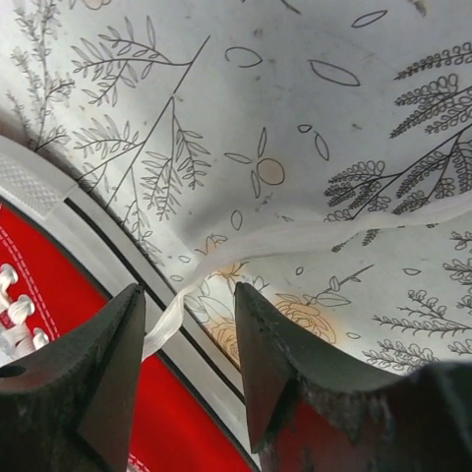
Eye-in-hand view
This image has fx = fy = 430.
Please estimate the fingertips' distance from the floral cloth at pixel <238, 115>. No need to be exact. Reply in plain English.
Straight-line range from the fingertips to the floral cloth at pixel <238, 115>: 6 cm.

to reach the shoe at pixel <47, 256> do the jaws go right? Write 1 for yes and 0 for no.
0

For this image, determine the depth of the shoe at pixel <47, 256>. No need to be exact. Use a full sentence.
The estimated depth of the shoe at pixel <47, 256> from the camera is 18 cm.

